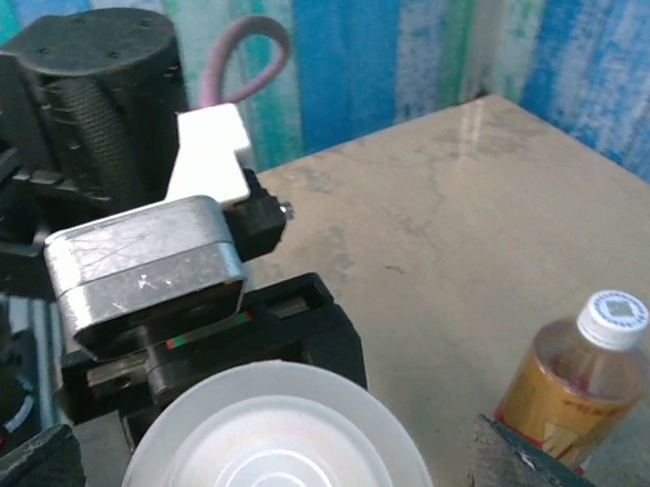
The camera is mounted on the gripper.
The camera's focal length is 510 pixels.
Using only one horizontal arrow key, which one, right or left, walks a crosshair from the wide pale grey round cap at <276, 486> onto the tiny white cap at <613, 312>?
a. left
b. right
b
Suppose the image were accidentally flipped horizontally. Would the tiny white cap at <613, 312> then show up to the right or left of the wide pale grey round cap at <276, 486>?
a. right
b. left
b
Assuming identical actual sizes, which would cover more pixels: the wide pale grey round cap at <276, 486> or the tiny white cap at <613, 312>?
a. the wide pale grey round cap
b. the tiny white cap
a
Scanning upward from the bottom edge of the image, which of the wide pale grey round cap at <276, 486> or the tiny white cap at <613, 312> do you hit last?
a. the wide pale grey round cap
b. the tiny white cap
b
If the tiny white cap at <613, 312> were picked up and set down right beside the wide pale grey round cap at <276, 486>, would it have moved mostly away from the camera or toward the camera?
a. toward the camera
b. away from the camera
a
